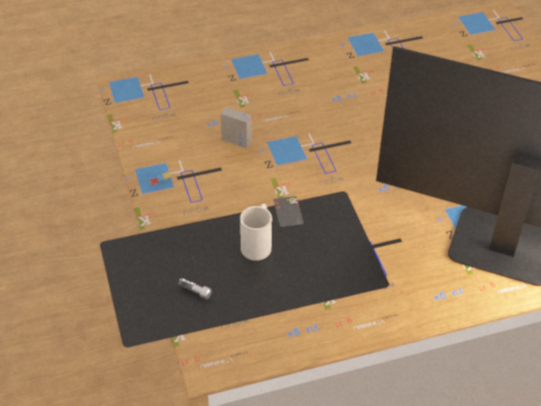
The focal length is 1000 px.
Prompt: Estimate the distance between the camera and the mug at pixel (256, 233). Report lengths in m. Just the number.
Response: 2.10

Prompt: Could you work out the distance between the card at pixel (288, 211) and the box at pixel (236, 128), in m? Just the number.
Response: 0.25

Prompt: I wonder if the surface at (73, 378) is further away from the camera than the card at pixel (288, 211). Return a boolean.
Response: True

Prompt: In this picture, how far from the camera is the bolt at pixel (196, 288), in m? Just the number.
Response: 2.09

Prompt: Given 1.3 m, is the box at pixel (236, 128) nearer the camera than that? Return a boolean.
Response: False

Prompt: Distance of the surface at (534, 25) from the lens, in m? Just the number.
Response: 4.05

